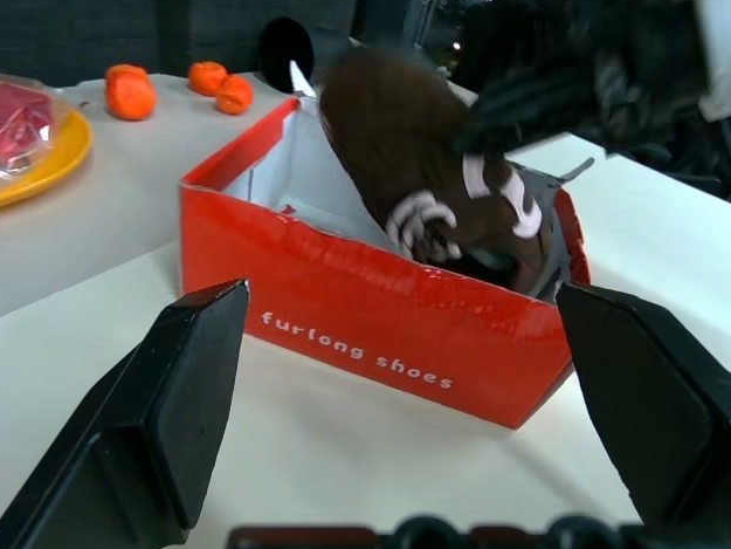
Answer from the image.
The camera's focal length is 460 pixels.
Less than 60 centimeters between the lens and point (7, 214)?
yes

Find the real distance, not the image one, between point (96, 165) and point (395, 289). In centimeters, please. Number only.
29.1

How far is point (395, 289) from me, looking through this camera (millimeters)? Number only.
210

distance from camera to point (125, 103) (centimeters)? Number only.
43.5

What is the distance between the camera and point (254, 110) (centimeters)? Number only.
52.6

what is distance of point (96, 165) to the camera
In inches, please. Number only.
14.4

